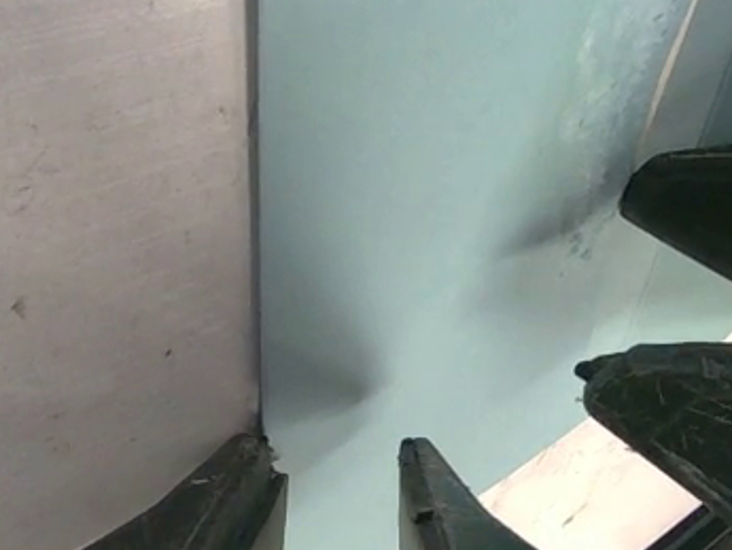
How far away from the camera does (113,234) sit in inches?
4.16

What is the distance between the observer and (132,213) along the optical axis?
0.106 metres

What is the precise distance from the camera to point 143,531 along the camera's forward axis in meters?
0.097

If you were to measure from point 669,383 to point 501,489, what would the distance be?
0.383 ft

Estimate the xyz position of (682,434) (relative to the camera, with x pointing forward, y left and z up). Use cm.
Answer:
(13.6, -4.7, -2.4)

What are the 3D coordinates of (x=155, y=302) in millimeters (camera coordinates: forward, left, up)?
(116, 27, -4)

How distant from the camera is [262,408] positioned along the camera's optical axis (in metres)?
0.145

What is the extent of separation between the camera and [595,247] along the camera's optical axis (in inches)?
7.45

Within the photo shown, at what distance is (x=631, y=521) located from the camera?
0.361 meters

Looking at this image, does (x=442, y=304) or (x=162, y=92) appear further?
(x=442, y=304)

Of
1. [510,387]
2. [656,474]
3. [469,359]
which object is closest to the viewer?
[469,359]

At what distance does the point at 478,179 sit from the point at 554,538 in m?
0.193

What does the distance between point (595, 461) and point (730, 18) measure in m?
0.149

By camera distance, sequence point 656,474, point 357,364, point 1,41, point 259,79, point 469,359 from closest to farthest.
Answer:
1. point 1,41
2. point 259,79
3. point 357,364
4. point 469,359
5. point 656,474

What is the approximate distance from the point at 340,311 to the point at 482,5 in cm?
4.9

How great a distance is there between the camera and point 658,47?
16.1 cm

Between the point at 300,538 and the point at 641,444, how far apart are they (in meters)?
0.072

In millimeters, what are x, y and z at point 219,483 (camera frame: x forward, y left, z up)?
(114, 18, -26)

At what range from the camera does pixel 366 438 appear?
172 millimetres

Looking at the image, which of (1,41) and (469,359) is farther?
(469,359)

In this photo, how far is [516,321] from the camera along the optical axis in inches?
7.30

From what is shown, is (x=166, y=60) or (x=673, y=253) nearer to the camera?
(x=166, y=60)

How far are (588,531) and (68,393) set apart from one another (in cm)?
25.5
